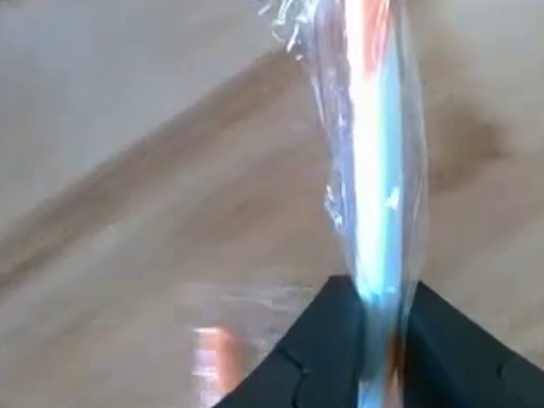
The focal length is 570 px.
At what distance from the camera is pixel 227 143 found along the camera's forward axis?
0.351 feet

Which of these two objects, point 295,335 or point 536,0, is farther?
point 536,0

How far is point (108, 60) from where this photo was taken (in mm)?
101

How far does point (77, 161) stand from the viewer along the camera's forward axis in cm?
10.6

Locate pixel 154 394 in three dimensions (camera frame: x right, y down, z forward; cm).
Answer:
(-2.4, 4.0, 12.0)

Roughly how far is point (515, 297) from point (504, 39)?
5.6cm

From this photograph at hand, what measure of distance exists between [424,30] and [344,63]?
0.054 ft

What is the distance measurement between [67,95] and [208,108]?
25 mm

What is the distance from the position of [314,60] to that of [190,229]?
0.040 metres

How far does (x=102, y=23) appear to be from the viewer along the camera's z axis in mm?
100

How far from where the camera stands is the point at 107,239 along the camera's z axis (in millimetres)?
110

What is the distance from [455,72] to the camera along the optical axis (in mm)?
107

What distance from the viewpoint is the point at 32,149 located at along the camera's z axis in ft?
0.341

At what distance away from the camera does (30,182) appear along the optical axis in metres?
0.105

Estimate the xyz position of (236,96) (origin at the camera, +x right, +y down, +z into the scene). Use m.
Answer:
(-0.006, -0.020, 0.105)

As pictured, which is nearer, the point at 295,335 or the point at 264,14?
the point at 295,335

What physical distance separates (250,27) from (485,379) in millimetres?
71

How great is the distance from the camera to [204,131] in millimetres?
106

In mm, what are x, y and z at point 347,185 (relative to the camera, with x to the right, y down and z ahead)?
(15, -4, 110)
